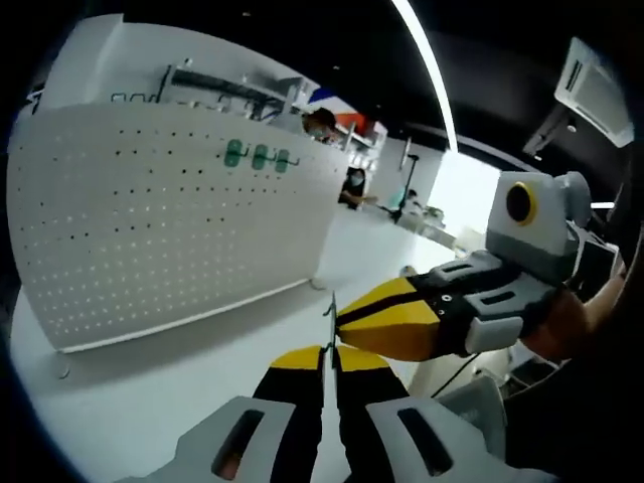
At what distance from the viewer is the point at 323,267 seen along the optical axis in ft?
2.41

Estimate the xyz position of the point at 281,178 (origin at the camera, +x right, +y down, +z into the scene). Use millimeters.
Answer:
(-83, -128, 386)

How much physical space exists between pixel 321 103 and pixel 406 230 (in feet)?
10.10

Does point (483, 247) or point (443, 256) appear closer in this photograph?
point (443, 256)

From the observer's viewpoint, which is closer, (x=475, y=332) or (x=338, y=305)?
(x=475, y=332)

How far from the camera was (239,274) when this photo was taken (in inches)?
16.01

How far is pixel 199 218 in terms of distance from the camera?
0.29m

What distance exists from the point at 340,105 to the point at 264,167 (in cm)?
431.0

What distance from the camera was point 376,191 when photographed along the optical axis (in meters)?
4.94

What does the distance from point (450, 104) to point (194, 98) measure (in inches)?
150.34

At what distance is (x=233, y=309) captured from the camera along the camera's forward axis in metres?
0.42

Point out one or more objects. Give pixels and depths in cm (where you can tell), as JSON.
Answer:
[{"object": "thin metal hook wire", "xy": [329, 314]}, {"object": "white table", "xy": [181, 392], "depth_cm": 20.6}, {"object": "white pegboard", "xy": [151, 221], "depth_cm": 22.5}]

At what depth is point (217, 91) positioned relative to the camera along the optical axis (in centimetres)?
187.4

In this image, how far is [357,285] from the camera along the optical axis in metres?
0.69

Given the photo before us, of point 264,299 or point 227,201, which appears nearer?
point 227,201

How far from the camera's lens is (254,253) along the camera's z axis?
0.41 metres

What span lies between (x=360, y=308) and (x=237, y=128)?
305mm

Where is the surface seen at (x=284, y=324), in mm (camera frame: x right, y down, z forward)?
(-88, 168, 431)
